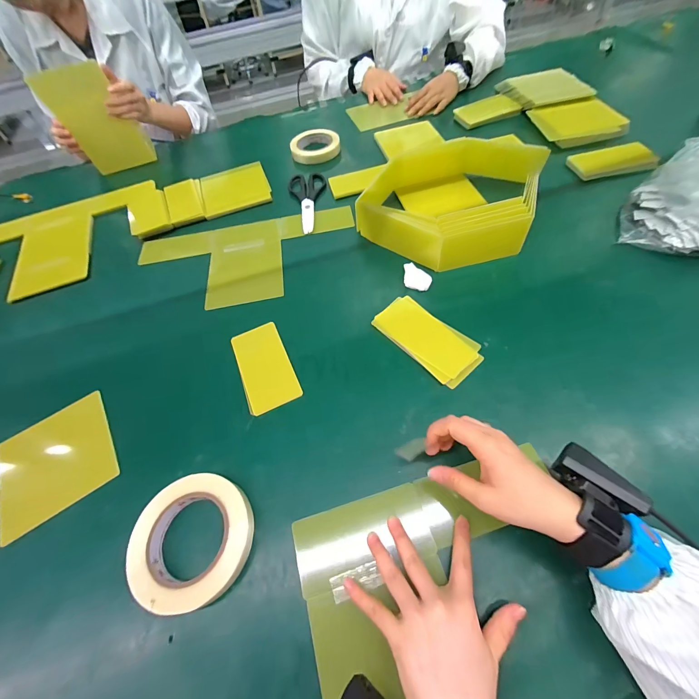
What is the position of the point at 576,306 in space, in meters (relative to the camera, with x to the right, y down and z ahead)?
(0.330, -0.062, 0.453)

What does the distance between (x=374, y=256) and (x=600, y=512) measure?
44.1cm

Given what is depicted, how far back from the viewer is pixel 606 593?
0.247 m

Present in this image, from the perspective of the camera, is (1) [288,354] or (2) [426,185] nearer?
(1) [288,354]

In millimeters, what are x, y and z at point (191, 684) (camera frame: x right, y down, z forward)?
(-139, 295, 275)

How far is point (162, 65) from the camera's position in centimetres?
81.5

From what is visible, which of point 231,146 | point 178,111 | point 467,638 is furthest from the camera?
point 231,146

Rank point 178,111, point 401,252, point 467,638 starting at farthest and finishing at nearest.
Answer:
point 178,111 → point 401,252 → point 467,638

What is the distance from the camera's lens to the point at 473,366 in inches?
16.09

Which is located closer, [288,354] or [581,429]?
[581,429]

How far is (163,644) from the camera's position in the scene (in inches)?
11.32

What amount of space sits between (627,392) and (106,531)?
0.627 meters

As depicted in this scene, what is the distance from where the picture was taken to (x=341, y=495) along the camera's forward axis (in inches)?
13.80

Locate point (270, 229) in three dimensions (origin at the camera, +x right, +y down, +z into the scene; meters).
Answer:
(-0.152, -0.231, 0.600)

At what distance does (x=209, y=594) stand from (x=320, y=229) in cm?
55.3

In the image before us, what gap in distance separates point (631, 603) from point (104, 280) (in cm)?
79.2

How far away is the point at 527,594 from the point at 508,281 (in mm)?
391

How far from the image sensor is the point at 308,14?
0.848 m

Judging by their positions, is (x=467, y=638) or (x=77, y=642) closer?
(x=467, y=638)

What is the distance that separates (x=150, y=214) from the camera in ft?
2.051

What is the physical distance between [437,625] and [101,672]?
0.303 meters

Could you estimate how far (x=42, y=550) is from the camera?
337 millimetres

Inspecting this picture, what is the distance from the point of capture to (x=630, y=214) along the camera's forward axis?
514 mm
